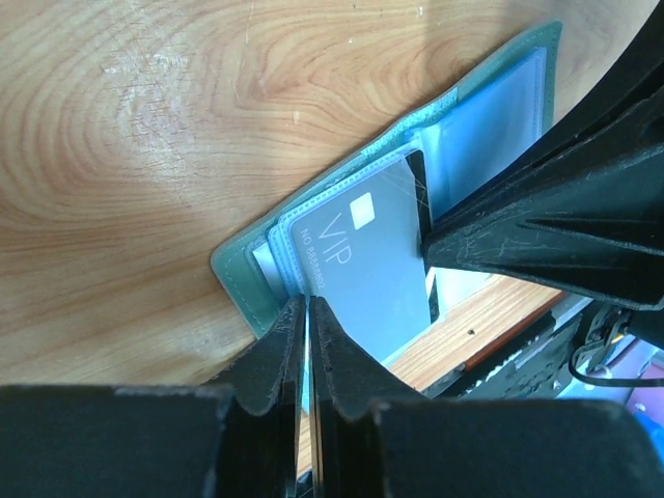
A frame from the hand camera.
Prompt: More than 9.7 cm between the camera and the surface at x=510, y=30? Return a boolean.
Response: True

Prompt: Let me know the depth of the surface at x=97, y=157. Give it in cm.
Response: 9.6 cm

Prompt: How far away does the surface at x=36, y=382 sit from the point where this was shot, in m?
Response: 0.107 m

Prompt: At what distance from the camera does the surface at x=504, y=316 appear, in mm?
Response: 279 mm

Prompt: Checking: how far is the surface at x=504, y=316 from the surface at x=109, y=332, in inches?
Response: 9.2 in

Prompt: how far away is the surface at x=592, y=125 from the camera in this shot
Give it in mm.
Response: 143 mm

